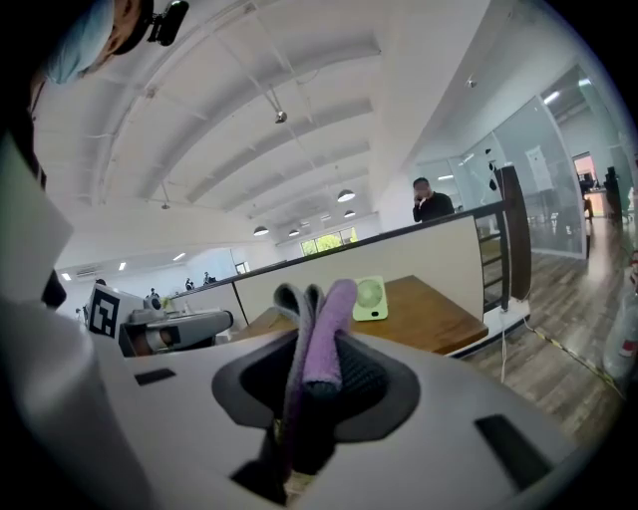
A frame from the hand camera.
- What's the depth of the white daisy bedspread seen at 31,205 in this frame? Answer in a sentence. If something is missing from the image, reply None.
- None
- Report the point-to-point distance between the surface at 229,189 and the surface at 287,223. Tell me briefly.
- Around 2.89 meters, point to point.
